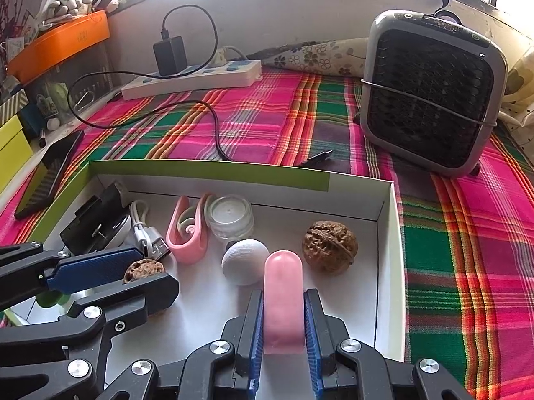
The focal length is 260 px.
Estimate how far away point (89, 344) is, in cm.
6.2
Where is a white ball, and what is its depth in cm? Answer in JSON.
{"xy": [242, 264], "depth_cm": 12.6}
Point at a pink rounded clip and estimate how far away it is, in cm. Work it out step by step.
Location: (284, 289)
Endpoints: (263, 302), (303, 301)
Size in the image = sqrt((303 - 263)^2 + (302 - 301)^2) = 40 px
Real size: about 1.7 cm
Distance = focal length * real size / size in the image = 260 * 1.7 / 40 = 11.1 cm
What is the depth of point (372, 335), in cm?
11.8
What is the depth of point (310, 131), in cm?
24.0
